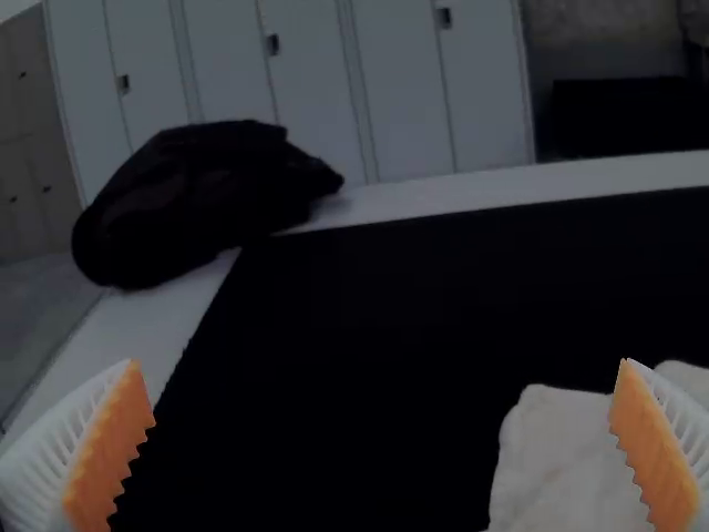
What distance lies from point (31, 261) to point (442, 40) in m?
3.341

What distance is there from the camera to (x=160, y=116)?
3.495 metres

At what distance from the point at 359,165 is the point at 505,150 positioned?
0.895 m

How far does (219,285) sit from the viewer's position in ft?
2.665

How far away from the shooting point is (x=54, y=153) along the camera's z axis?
358.2cm

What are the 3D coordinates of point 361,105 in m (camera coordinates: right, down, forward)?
(-0.146, -1.008, 3.484)

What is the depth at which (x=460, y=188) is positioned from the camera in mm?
1035

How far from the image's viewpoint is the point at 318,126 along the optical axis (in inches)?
139.49

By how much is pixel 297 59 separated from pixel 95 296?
1.788m

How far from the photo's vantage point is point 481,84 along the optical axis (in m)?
3.412

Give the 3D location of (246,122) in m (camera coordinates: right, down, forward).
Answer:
(-0.245, -0.271, 1.018)

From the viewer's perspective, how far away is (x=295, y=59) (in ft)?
11.006

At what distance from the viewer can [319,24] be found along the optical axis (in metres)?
3.254

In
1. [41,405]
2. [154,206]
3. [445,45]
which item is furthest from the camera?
[445,45]

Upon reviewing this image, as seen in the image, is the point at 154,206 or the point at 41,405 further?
the point at 154,206

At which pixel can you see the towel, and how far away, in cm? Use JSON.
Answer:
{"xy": [559, 459], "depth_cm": 38.7}

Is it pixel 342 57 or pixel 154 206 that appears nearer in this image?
pixel 154 206

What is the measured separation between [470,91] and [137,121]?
82.27 inches
